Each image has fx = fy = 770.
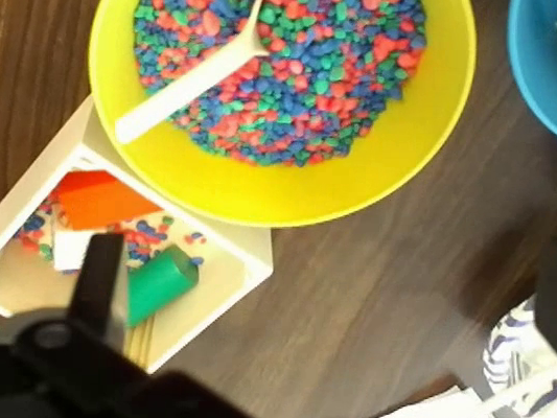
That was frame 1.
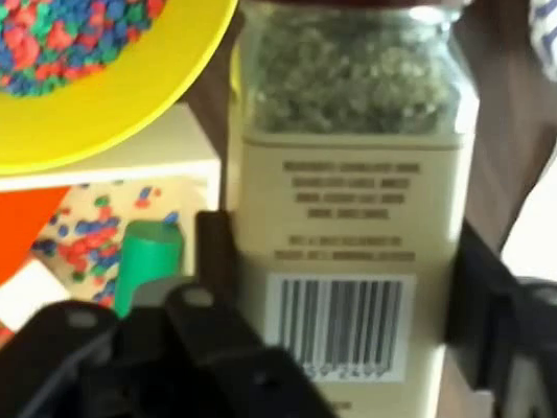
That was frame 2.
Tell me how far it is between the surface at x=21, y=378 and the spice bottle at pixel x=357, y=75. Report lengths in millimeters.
73 mm.
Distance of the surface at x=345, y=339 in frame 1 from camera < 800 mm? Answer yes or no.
Yes.
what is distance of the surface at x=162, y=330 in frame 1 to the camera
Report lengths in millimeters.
492 mm.
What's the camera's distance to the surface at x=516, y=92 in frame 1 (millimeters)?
445 mm.
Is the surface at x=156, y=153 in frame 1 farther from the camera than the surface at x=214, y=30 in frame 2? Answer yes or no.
Yes.
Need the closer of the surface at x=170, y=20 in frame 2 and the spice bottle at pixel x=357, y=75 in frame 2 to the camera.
The spice bottle at pixel x=357, y=75 in frame 2.
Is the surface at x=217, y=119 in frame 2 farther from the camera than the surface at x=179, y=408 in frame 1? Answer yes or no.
Yes.
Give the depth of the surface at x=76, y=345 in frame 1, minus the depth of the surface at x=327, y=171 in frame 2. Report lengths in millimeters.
-26 mm.
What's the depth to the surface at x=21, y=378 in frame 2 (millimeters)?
101 mm.
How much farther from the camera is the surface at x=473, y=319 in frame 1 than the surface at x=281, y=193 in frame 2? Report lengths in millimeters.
415 mm.
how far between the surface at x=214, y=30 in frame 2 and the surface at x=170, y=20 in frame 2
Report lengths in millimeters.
26 mm.
